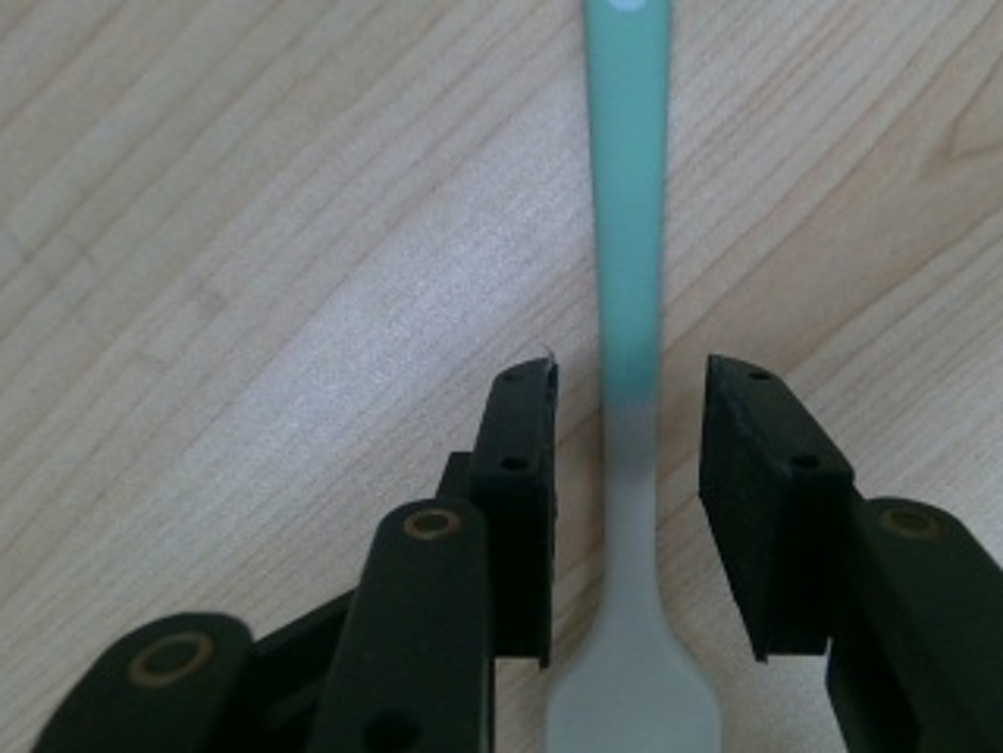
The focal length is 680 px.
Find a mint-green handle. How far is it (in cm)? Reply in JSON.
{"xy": [628, 36], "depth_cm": 11.5}
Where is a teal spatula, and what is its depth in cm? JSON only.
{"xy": [631, 704], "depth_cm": 10.8}
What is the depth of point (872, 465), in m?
0.122
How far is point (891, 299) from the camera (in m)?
0.120
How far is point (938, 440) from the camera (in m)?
0.121
